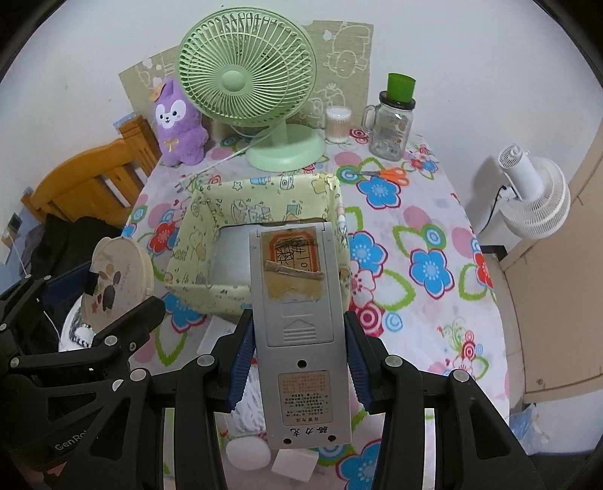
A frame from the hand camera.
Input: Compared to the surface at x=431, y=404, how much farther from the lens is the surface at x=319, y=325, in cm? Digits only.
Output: 4.3
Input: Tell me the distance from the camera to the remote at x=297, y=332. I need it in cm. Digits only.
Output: 10.3
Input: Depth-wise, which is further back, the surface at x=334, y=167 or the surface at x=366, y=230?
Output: surface at x=334, y=167
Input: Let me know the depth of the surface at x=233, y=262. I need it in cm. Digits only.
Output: 32.1
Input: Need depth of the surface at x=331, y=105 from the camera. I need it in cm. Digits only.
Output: 45.9
